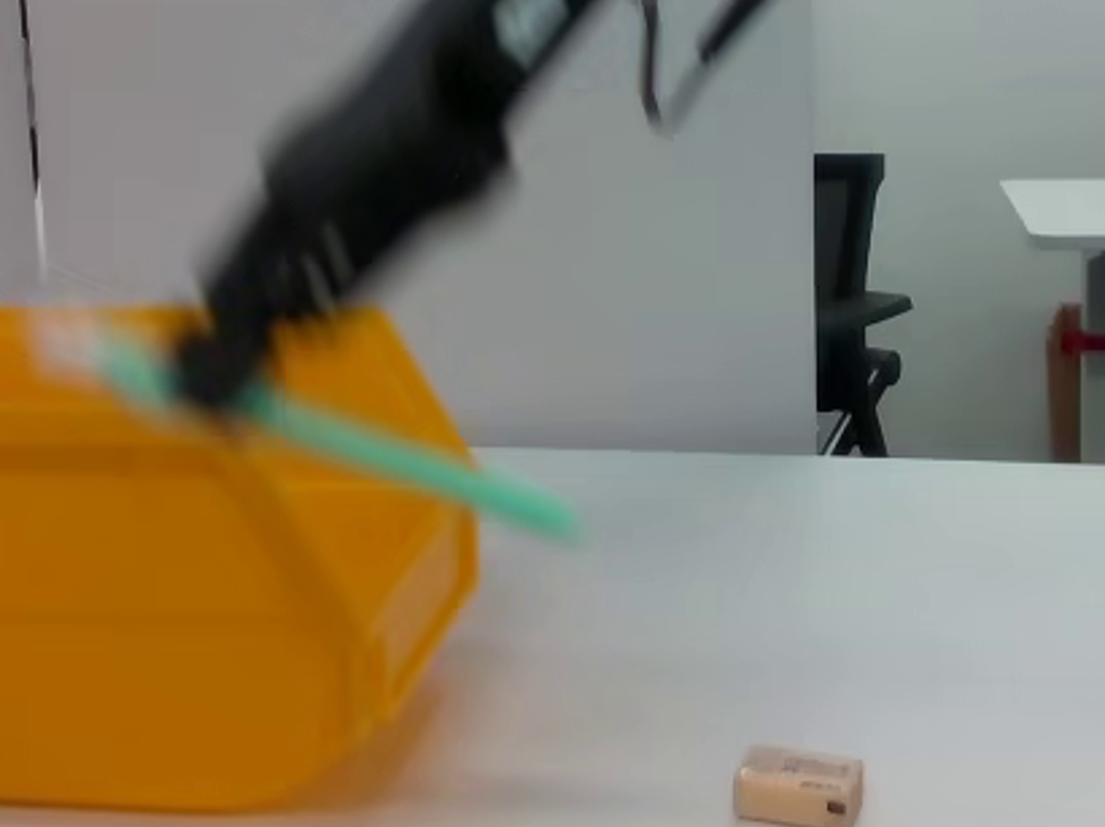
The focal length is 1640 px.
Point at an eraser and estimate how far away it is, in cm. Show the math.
Pixel: (799, 787)
Edge pixels: (733, 780), (861, 799)
Span in pixels = √((861 − 733)² + (799 − 780)²) = 129 px
True span ≈ 3.4 cm
Depth = focal length × true span / span in pixels = 1640 × 3.4 / 129 = 43.2 cm
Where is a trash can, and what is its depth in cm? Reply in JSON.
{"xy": [95, 626], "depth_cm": 45.2}
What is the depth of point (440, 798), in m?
0.47
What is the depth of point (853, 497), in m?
0.72
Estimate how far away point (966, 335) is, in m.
2.63
